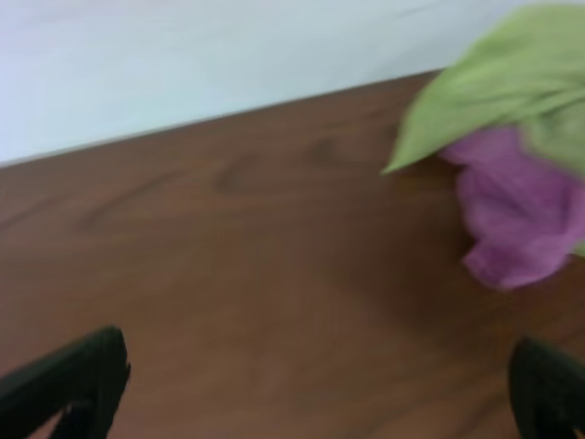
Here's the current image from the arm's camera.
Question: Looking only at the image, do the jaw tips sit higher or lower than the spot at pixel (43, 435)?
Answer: higher

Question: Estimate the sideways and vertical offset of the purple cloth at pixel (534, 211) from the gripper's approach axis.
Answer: 14.5cm to the right, 3.4cm down

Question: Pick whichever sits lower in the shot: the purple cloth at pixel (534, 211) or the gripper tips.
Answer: the gripper tips

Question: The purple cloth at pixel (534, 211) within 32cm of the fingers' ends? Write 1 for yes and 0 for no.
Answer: 1

